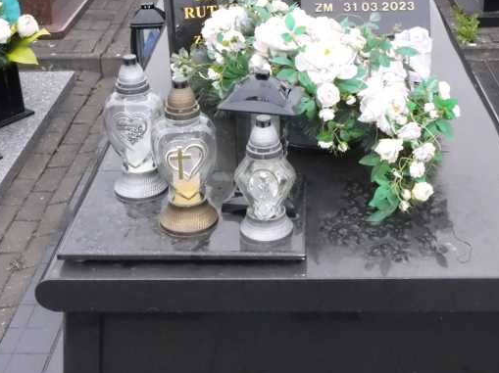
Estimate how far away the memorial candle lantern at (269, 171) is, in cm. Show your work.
Endpoints: (265, 115), (265, 242)
Actual size: about 28.3 cm
Size in pixels = 242 - 115 = 127 px
Focal length: about 810 px
Distance from the camera = focal length * actual size / size in pixels = 810 * 28.3 / 127 = 180.5 cm
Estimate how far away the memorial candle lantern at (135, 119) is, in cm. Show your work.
Endpoints: (130, 54), (136, 201)
Actual size: about 35.9 cm
Size in pixels = sqrt((136 - 130)^2 + (201 - 54)^2) = 147 px
Distance from the camera = focal length * actual size / size in pixels = 810 * 35.9 / 147 = 197.8 cm
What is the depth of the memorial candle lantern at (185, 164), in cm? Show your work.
Endpoints: (181, 73), (187, 235)
Actual size: about 36.6 cm
Size in pixels = sqrt((187 - 181)^2 + (235 - 73)^2) = 162 px
Distance from the camera = focal length * actual size / size in pixels = 810 * 36.6 / 162 = 183.0 cm
